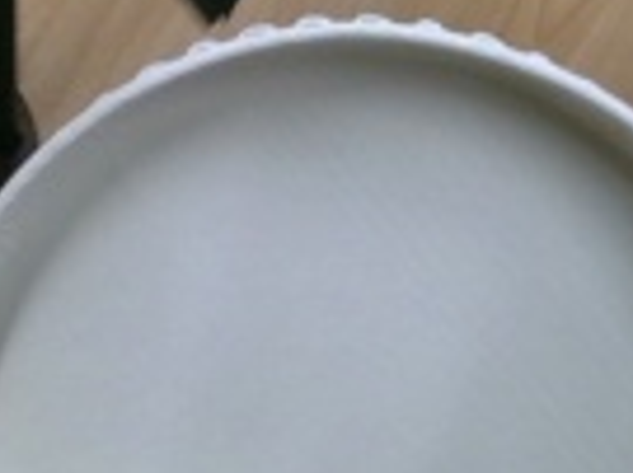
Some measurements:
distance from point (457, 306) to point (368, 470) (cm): 1.4
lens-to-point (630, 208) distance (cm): 7.2
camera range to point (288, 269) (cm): 7.3
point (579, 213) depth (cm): 7.2
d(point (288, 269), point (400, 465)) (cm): 1.6
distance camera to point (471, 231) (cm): 7.3
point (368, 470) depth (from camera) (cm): 7.4
